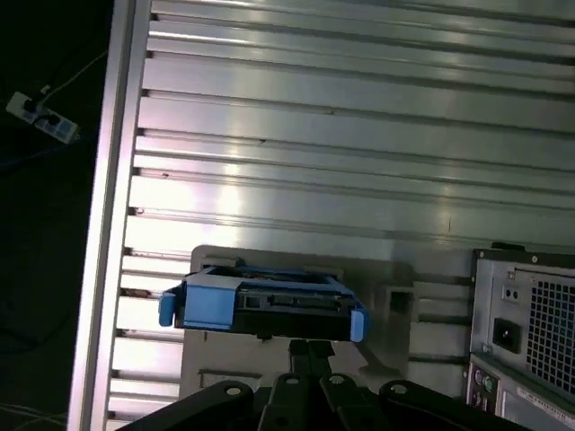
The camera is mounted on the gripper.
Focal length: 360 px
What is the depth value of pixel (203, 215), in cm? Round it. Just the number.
36
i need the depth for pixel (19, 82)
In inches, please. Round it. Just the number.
47
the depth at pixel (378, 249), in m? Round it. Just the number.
0.36
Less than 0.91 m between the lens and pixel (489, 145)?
Yes
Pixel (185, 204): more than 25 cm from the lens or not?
Yes
